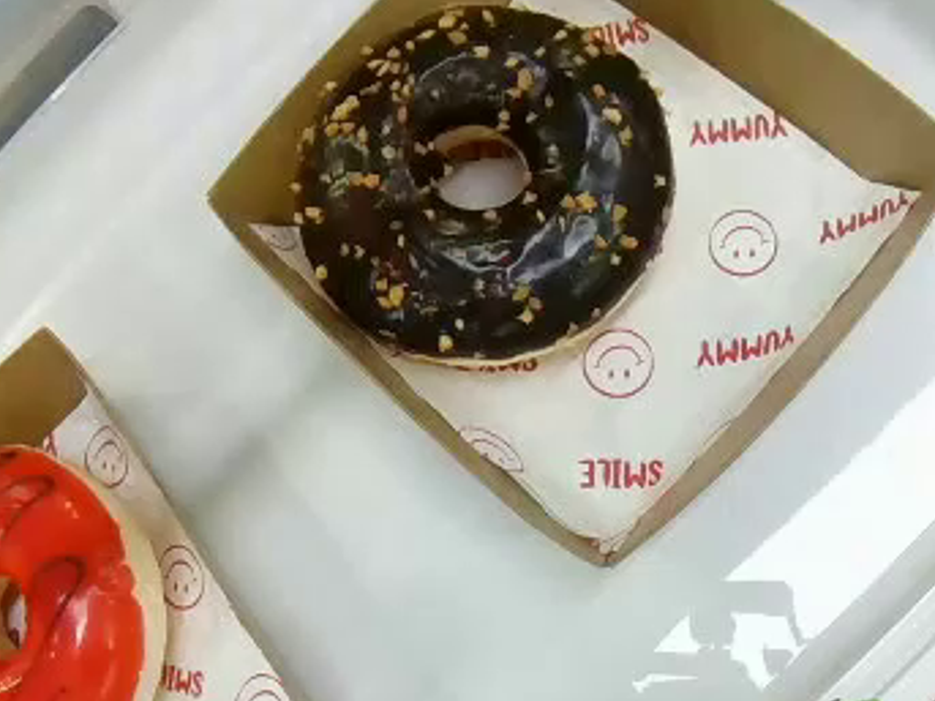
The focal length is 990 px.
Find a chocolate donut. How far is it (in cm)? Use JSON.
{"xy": [448, 282], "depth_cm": 22.5}
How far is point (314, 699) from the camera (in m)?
0.251
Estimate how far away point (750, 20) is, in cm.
22.9
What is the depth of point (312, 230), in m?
0.233
